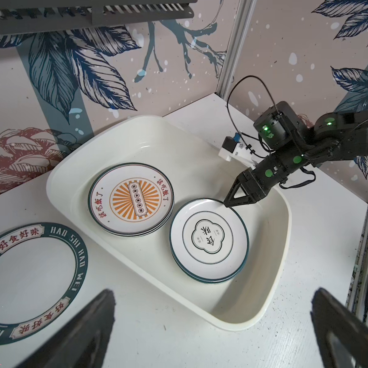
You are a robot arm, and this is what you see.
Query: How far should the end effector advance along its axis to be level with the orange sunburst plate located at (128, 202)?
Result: 34.3 cm
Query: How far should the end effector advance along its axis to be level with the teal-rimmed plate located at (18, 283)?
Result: 18.1 cm
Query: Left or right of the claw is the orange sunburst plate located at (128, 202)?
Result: left
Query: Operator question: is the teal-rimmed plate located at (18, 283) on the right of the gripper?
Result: no
